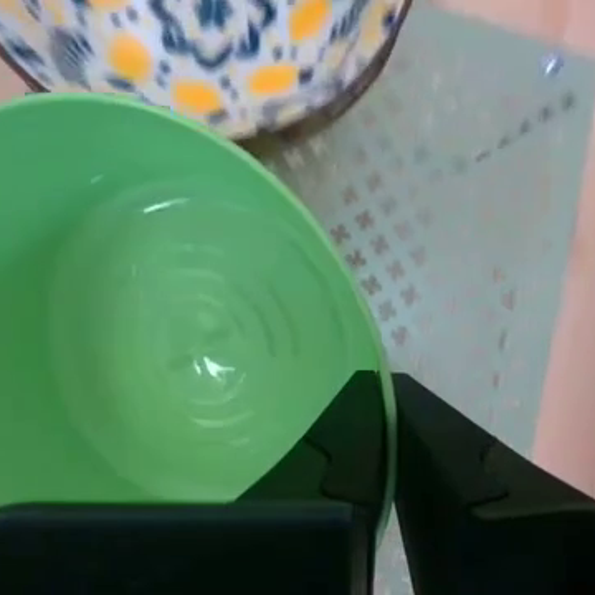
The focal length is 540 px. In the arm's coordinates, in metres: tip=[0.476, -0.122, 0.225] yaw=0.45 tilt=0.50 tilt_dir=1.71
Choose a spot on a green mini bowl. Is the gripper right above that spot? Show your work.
Green mini bowl: pixel (118, 331)
Where the gripper would land: (283, 377)
Offset right in the image ≈ -0.061 m
Offset up in the image ≈ 0.015 m
Image right, in the arm's axes = (cos(yaw), sin(yaw)) = (cos(0.45), sin(0.45)) = (0.900, 0.435)
Image up, in the arm's axes = (-sin(yaw), cos(yaw)) = (-0.435, 0.900)
Move = offset right · image right + offset up · image up = -0.061 · (0.900, 0.435) + 0.015 · (-0.435, 0.900) = (-0.061, -0.013) m
New position = tip + move = (0.476, -0.122) + (-0.061, -0.013) = (0.415, -0.135) m
Length of the move = √((-0.061)² + (-0.013)²) = 0.062 m
Lined up (within 0.02 m)? 0.062 ≥ 0.02, so no
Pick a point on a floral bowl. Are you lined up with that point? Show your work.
Floral bowl: pixel (242, 63)
Where the gripper would land: (283, 377)
Offset right in the image ≈ -0.030 m
Offset up in the image ≈ 0.106 m
Image right, in the arm's axes = (cos(yaw), sin(yaw)) = (cos(0.45), sin(0.45)) = (0.900, 0.435)
Image up, in the arm's axes = (-sin(yaw), cos(yaw)) = (-0.435, 0.900)
Move = offset right · image right + offset up · image up = -0.030 · (0.900, 0.435) + 0.106 · (-0.435, 0.900) = (-0.073, 0.082) m
New position = tip + move = (0.476, -0.122) + (-0.073, 0.082) = (0.403, -0.040) m
Length of the move = √((-0.073)² + 0.082²) = 0.110 m
Lined up (within 0.02 m)? 0.110 ≥ 0.02, so no
